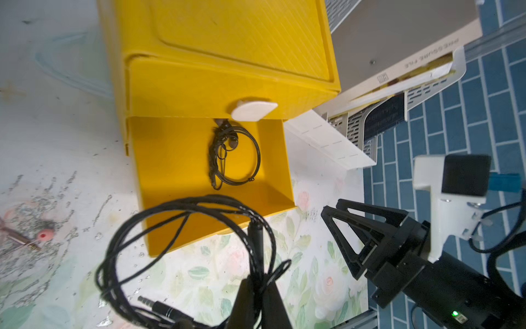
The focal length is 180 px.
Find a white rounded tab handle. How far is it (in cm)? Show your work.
Position in the image: (253, 109)
Edges: (232, 111), (272, 111)
Span in the image = 272 − 232 = 40 px
Actual span ≈ 3.9 cm
Depth = focal length × actual span / span in the image = 180 × 3.9 / 40 = 17.6 cm
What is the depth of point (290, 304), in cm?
41.2
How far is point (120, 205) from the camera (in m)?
0.255
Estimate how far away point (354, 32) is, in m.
0.349
